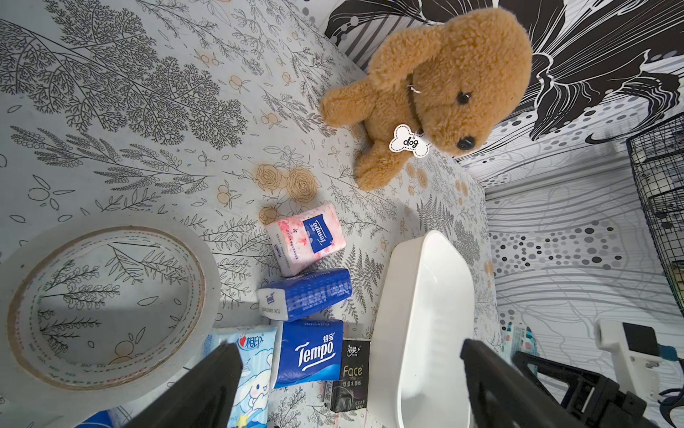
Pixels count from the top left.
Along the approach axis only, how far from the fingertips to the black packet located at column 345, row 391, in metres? 0.081 metres.
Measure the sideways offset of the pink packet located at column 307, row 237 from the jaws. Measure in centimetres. 3.8 centimetres left.
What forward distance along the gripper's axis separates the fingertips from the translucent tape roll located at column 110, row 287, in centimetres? 6.2 centimetres.
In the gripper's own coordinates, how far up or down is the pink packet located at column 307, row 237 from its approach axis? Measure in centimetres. 3.9 centimetres down.
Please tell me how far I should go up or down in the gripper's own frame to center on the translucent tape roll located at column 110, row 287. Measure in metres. 0.026 metres down.
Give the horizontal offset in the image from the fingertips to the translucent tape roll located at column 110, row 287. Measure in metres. 0.159 metres left.
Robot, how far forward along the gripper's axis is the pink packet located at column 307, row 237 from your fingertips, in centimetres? 14.4 centimetres.
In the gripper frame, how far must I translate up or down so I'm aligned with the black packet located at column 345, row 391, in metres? 0.172 metres down.
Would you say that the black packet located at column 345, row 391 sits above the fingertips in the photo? No.
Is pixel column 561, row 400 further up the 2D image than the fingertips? No.
